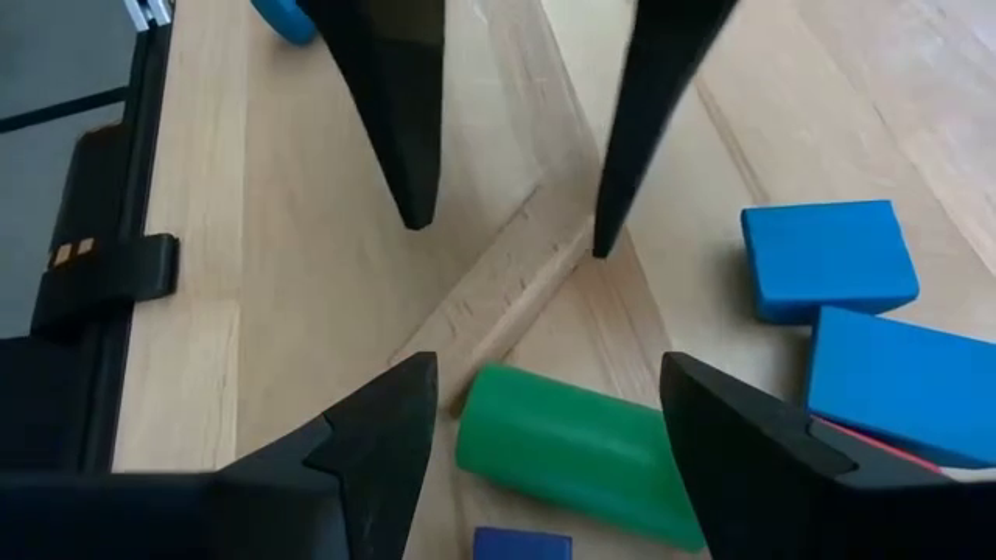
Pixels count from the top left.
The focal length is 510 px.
Operator: To crop the green cylinder @ (562, 442) out of the photo while keeping the blue cube @ (828, 255), which edge should you trim from: top or bottom?
Robot: bottom
Operator: From the camera's view, the space between the blue cube @ (828, 255) and the green cylinder @ (562, 442) lies on which side of the blue cube @ (828, 255), left or right?
Robot: left
Operator: Nudge the green cylinder @ (562, 442) a little leftward in the picture: are the blue cube @ (828, 255) and the green cylinder @ (562, 442) then further apart or closer together?
Robot: further apart
